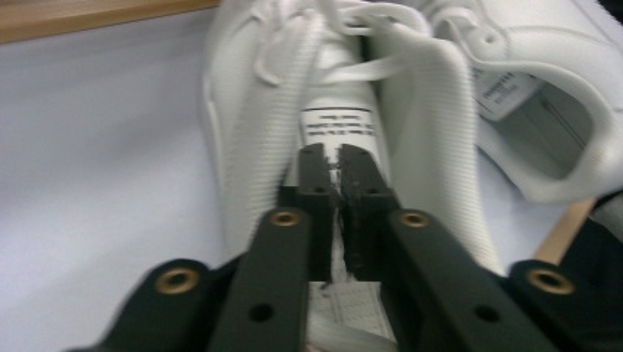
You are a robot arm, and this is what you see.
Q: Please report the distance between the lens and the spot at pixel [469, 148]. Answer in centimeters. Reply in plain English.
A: The spot at pixel [469, 148] appears at a camera distance of 10 centimeters.
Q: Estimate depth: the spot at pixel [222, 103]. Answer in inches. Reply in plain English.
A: The spot at pixel [222, 103] has a depth from the camera of 6 inches.
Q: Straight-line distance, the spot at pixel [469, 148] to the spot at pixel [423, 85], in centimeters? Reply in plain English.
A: The distance from the spot at pixel [469, 148] to the spot at pixel [423, 85] is 3 centimeters.
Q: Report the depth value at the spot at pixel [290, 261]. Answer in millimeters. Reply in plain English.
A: Relative to the camera, the spot at pixel [290, 261] sits at a depth of 63 millimeters.
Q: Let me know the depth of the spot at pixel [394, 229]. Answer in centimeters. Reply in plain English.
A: The distance from the camera to the spot at pixel [394, 229] is 7 centimeters.
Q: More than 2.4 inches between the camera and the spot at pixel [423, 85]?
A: Yes
